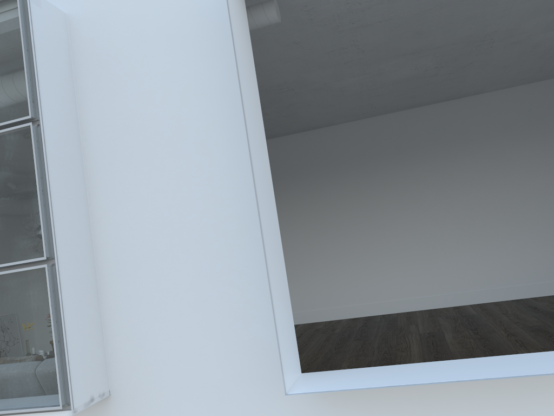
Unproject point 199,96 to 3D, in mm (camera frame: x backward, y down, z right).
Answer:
(-2775, -643, -446)

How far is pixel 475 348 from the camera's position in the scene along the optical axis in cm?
480

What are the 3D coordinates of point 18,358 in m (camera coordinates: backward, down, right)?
(-16.94, 5.30, -9.14)

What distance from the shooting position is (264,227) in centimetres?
233

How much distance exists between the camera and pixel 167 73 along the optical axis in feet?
9.30

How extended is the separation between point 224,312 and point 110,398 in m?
0.89

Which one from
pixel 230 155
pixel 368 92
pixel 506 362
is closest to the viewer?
pixel 506 362

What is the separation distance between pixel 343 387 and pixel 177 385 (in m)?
1.04

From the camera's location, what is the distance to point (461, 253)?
296 inches

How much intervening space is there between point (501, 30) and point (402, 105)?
246 centimetres

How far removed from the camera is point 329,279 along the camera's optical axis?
802 centimetres

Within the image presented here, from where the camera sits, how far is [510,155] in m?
7.41

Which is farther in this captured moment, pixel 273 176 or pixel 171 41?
pixel 273 176

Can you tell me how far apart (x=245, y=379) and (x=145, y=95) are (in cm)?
174

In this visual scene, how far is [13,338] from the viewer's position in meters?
18.9

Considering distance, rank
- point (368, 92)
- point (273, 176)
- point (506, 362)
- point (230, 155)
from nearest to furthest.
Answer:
point (506, 362)
point (230, 155)
point (368, 92)
point (273, 176)

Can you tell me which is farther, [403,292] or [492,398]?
[403,292]

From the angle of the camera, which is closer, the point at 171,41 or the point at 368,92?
the point at 171,41

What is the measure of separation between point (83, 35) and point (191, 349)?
2.03 m

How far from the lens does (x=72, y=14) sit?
3030 mm

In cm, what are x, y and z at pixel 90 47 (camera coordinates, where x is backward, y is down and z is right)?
(-298, -99, -116)

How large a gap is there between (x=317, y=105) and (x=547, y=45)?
294 cm

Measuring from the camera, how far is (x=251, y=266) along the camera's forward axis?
2643 mm
